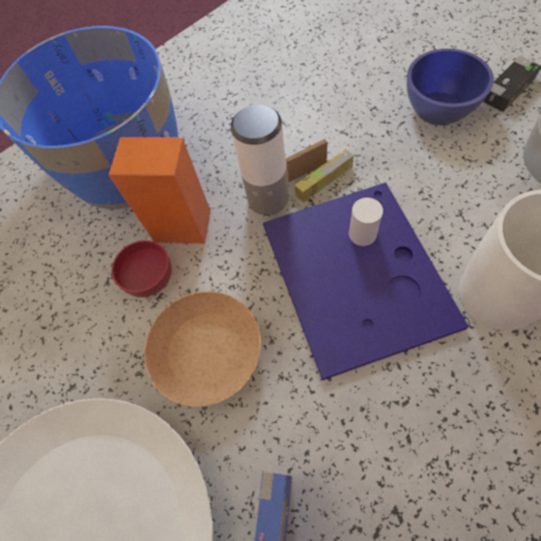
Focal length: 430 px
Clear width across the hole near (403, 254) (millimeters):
21
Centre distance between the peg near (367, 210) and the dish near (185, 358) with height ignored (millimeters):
224
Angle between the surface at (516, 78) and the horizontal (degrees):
0
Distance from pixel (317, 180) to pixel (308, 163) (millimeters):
32
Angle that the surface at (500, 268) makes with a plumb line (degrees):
0
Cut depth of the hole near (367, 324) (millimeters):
4
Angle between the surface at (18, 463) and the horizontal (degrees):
31
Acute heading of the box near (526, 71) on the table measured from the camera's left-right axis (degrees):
46
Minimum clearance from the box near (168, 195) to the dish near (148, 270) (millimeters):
9
